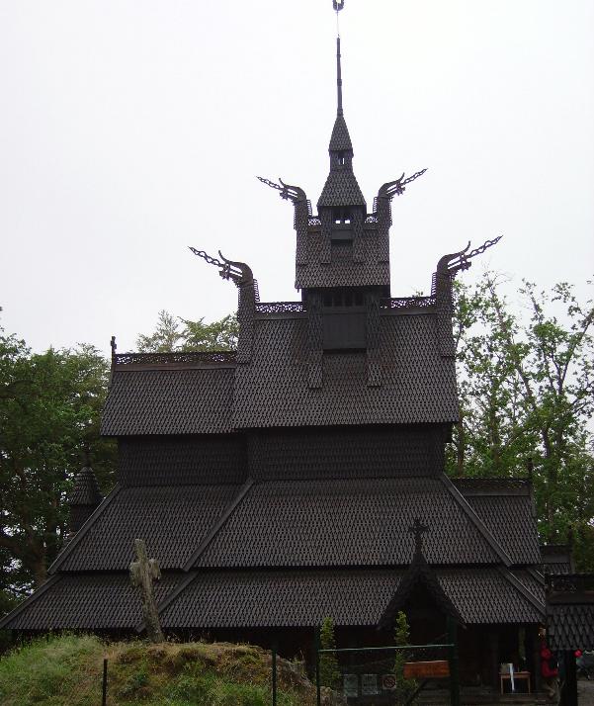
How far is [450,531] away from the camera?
980 inches

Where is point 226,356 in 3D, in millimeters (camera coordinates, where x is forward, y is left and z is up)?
(30109, 2244, -111)

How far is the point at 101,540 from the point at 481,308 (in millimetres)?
21042

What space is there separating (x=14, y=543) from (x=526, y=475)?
65.9ft

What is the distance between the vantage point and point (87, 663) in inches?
658

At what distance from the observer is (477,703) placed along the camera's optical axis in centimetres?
2266

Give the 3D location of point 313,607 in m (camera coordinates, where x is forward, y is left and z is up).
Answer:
(23.55, -0.42, -6.36)

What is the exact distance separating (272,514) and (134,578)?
24.4ft

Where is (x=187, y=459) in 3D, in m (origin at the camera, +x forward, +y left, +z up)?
(27.95, 3.26, -3.15)

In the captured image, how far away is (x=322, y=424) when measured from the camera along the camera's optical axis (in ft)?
87.8

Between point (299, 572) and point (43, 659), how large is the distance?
9042 mm

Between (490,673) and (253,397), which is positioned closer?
(490,673)

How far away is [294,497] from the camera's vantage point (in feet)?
86.5

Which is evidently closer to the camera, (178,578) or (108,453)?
(178,578)

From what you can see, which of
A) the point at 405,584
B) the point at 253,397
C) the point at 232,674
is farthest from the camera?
the point at 253,397

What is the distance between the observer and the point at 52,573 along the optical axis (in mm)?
25438

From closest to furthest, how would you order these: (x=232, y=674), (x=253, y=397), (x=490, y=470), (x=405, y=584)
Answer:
(x=232, y=674) < (x=405, y=584) < (x=253, y=397) < (x=490, y=470)

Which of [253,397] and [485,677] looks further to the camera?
[253,397]

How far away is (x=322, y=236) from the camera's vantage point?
99.2 ft

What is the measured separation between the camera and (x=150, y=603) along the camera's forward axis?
18.8m

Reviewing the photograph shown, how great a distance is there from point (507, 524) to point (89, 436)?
20485 mm

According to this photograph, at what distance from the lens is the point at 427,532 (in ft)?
81.3

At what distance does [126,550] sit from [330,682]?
8.58 m
